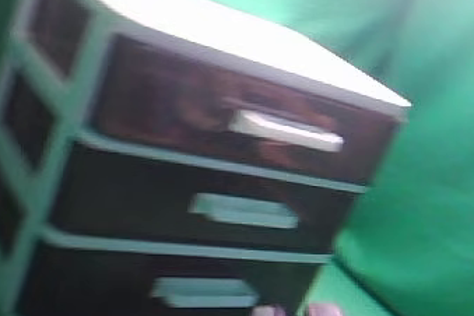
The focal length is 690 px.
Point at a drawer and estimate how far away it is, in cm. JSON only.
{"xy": [175, 105], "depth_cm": 56.7}
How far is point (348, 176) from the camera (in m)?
0.718
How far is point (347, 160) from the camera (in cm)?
70.5
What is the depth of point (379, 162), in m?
0.730
